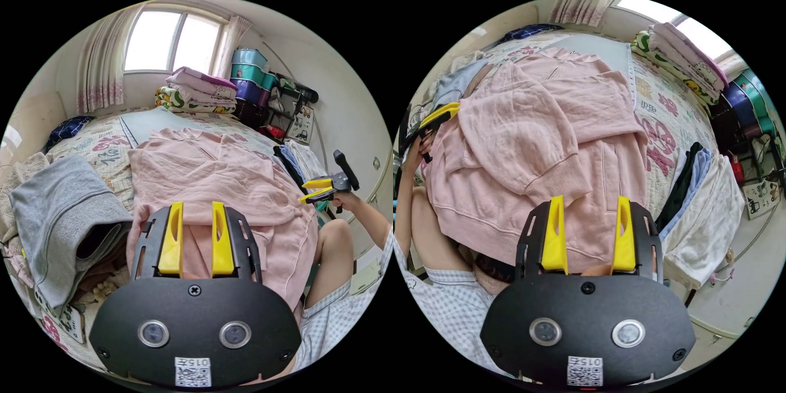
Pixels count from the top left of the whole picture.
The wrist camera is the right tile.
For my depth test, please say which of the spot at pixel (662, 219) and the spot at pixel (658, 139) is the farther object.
the spot at pixel (658, 139)
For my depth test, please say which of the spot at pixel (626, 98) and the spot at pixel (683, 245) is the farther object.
the spot at pixel (626, 98)
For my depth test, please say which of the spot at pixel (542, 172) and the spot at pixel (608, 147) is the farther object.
the spot at pixel (608, 147)
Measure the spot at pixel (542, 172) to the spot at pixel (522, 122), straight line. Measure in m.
roughly 0.173 m
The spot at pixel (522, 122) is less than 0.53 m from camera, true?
yes
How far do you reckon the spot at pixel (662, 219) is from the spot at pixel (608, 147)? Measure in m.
roughly 0.320 m
